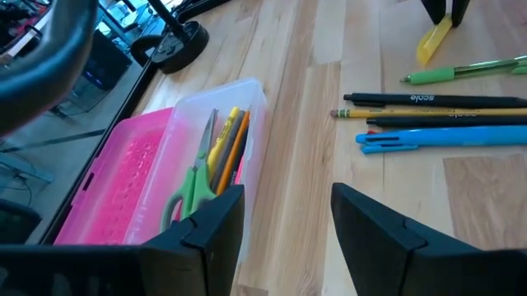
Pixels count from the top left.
**Question:** Should a hand pushing the green-handled scissors located at (194,193) toward the gripper rest on its left side, camera's view?
**Answer:** yes

**Question:** Would a robot be mistaken if it reported that the blue pen located at (500,135) appears right of the black pen located at (365,99) in the camera image?
**Answer:** no

**Question:** For which would a laser rangefinder at the camera measure a shorter light flight time: the blue pen located at (500,135) or the green-handled scissors located at (194,193)?
**Answer:** the blue pen

**Question:** If a robot used the pencil located at (227,168)'s position as its estimate of where the black pen located at (365,99) is, which way would that estimate be off in the image, right or left?
**Answer:** left

**Question:** Suppose the pencil located at (227,168) were placed in the blue pen located at (500,135)'s spot. Would it appear smaller in the camera image than it does now?
**Answer:** no

**Question:** An arrow in the image starts at the pencil located at (227,168) and ends at the blue pen located at (500,135). Ignoring vertical movement, which way does it point, left or right?
**Answer:** right

